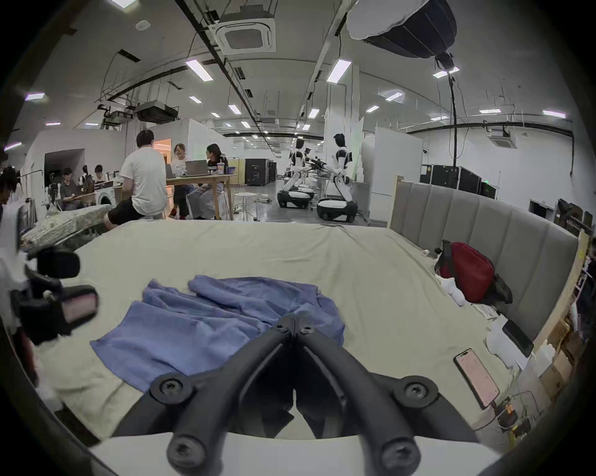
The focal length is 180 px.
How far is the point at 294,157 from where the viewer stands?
340.5 centimetres

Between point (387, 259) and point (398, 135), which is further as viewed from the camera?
point (398, 135)

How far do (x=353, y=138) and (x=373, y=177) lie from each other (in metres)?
1.20

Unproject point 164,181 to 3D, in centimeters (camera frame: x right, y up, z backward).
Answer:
(-130.7, 55.7, -135.0)

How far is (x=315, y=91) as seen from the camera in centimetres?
520.9

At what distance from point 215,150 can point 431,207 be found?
8.588 feet

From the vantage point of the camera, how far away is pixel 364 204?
10.526 ft

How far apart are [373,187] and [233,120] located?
745.6 cm

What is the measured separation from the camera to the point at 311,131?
704.6cm

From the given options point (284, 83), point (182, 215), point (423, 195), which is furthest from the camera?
point (284, 83)

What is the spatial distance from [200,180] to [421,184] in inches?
76.88

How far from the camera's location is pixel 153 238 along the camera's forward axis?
28.52 inches

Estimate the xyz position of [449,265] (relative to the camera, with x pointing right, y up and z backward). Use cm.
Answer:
(57.0, -10.4, -50.3)

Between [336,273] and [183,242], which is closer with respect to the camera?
[336,273]

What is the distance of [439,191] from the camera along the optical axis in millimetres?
671

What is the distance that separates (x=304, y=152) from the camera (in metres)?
3.56

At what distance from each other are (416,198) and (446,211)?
244 mm

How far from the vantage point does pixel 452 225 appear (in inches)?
23.15

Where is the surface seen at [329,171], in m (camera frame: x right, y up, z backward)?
(0.522, 1.120, -2.797)

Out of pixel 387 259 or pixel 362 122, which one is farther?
pixel 362 122

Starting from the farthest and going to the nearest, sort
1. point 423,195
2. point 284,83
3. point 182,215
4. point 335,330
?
point 284,83, point 182,215, point 423,195, point 335,330

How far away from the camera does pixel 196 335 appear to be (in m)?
0.29

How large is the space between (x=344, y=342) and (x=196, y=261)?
0.55 meters
